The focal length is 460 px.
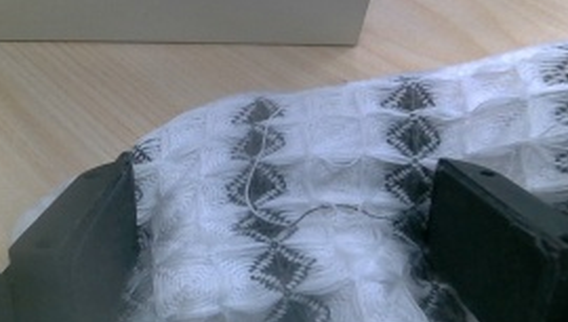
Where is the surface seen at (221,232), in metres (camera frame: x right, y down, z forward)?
(-0.013, 0.014, 0.091)

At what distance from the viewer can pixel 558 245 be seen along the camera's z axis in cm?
6.6

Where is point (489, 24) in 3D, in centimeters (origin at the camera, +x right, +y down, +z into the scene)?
(6.6, -4.5, 15.5)

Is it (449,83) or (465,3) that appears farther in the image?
(465,3)

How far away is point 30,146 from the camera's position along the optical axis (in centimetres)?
11.7

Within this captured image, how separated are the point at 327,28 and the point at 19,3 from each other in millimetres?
91

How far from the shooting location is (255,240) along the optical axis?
3.52 inches

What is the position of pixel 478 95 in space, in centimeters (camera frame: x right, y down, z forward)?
(4.2, -1.4, 10.4)

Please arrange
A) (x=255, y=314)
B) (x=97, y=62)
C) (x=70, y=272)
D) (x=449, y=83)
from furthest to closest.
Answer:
(x=97, y=62), (x=449, y=83), (x=255, y=314), (x=70, y=272)

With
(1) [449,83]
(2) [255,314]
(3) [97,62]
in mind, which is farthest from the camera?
(3) [97,62]

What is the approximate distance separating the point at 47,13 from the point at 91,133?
4.4 centimetres

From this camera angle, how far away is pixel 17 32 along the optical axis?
0.14m

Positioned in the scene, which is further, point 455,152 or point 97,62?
point 97,62

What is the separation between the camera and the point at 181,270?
0.282 ft

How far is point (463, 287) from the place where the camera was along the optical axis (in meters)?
0.09

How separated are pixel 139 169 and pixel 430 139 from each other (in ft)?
0.21

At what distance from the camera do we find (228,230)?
0.09 m

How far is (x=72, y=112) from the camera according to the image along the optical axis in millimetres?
124

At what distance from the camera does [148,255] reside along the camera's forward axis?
0.09 meters

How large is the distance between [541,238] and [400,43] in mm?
93

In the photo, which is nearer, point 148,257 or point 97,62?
point 148,257

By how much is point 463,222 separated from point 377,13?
0.09m

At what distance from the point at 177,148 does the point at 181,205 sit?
1.4cm
